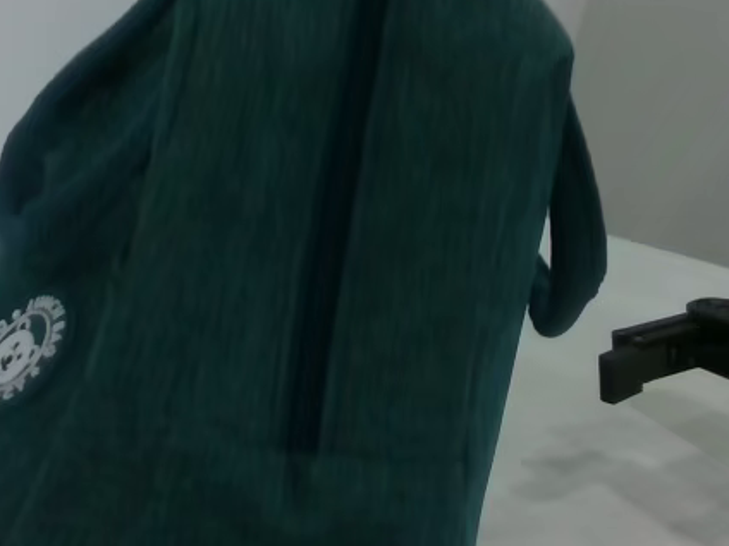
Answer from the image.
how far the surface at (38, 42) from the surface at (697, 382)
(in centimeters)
Best guess: 43 cm.
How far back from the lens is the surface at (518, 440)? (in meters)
About 0.47 m.
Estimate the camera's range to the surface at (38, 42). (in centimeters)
The surface at (38, 42) sits about 63 cm away.
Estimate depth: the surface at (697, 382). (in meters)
It's 0.59 m away.
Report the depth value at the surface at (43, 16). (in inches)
Maybe 25 in.
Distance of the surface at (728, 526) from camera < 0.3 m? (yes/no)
no
